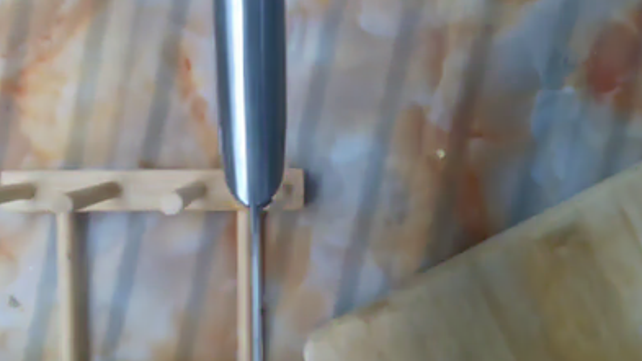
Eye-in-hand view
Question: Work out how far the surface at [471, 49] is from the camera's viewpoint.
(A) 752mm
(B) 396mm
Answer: B

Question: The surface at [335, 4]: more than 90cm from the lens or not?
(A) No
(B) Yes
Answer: A

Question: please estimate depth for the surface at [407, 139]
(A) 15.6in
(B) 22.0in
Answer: A

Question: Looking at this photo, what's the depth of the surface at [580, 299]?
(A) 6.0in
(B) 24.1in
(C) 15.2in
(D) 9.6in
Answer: C

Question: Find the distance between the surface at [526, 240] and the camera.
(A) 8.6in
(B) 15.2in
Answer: B

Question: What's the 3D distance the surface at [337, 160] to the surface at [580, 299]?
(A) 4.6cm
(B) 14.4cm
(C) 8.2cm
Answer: B

